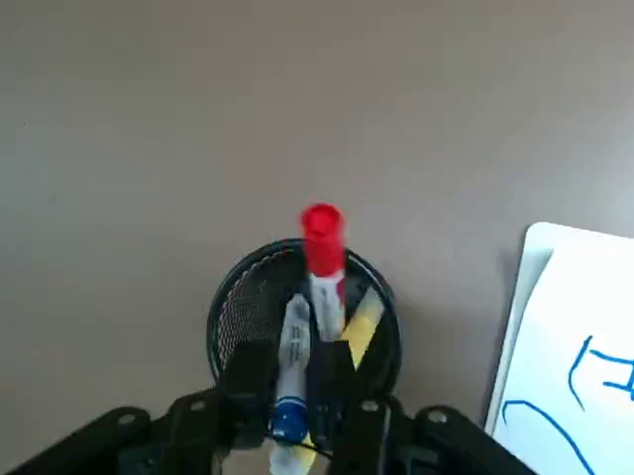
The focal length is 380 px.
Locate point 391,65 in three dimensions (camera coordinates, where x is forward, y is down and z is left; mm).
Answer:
(268, -124, -50)

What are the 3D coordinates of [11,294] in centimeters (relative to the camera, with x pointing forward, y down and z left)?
(32.0, 4.5, 26.0)

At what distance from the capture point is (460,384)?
0.241 metres

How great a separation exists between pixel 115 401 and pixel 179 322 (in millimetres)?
82

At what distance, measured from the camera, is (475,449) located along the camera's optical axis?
86 millimetres

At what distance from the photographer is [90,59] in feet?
1.061

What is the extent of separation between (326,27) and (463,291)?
21.2cm

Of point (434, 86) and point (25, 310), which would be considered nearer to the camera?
point (434, 86)

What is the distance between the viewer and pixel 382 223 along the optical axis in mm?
260

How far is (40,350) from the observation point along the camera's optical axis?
12.20 inches

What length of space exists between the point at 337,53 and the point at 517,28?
0.398ft

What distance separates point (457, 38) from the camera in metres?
0.260

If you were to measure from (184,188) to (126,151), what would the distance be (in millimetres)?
63

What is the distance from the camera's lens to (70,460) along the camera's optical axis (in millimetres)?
81

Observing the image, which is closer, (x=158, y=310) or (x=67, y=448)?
(x=67, y=448)

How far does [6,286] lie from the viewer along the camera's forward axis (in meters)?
0.322

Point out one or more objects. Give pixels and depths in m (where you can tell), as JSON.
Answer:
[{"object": "blue pen", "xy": [294, 336]}, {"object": "red-topped pen", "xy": [323, 232]}, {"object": "black cup", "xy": [230, 297], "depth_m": 0.181}]

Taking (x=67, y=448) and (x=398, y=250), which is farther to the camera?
(x=398, y=250)
